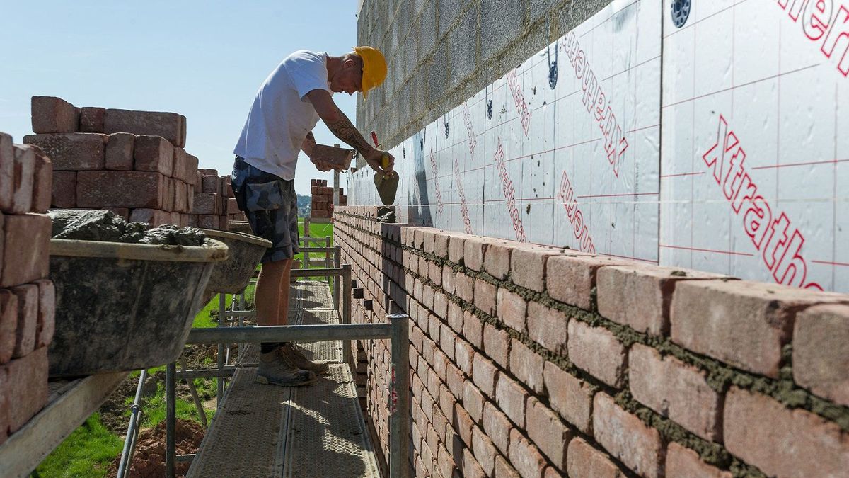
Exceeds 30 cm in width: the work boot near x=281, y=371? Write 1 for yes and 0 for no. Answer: 0
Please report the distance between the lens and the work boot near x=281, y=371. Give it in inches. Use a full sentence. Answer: The camera is separated from the work boot near x=281, y=371 by 128.1 in.
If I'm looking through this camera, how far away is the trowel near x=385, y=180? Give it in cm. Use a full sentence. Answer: Along the camera's viewing axis, the trowel near x=385, y=180 is 337.1 cm out.
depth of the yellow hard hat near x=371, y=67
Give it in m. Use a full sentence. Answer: The estimated depth of the yellow hard hat near x=371, y=67 from the camera is 3.217 m.
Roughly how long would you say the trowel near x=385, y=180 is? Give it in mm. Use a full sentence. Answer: A ruler laid along the trowel near x=385, y=180 would read about 301 mm.
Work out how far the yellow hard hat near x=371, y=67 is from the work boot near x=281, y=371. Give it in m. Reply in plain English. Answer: Straight-line distance, the yellow hard hat near x=371, y=67 to the work boot near x=281, y=371: 1.216 m.
